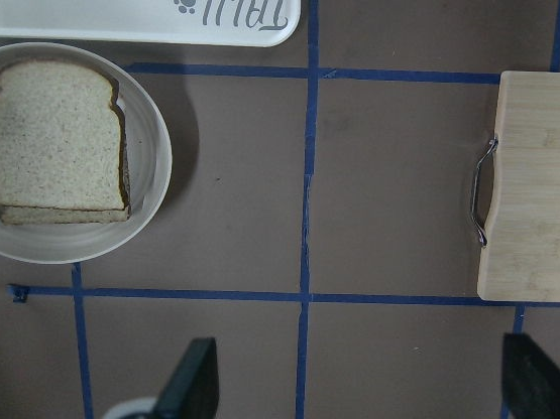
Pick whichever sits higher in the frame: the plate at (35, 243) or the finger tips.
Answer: The plate at (35, 243)
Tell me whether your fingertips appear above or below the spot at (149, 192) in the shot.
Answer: Below
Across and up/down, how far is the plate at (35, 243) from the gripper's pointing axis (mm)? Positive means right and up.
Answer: -305, -38
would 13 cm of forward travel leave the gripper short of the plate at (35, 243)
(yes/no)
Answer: Yes
